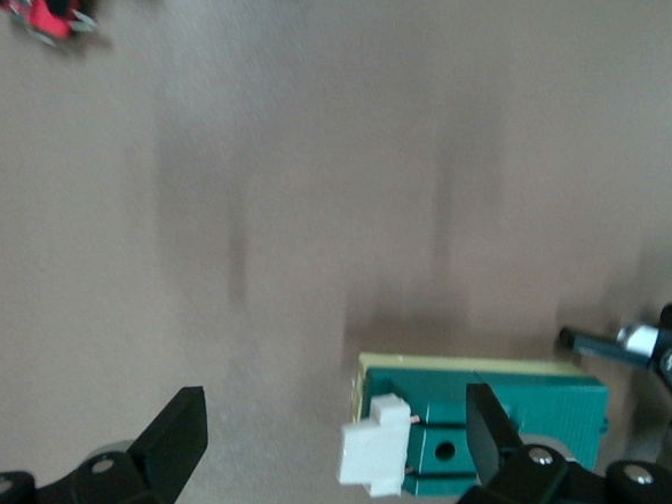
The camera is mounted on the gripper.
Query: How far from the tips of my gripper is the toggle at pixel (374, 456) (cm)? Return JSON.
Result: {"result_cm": 3.6}
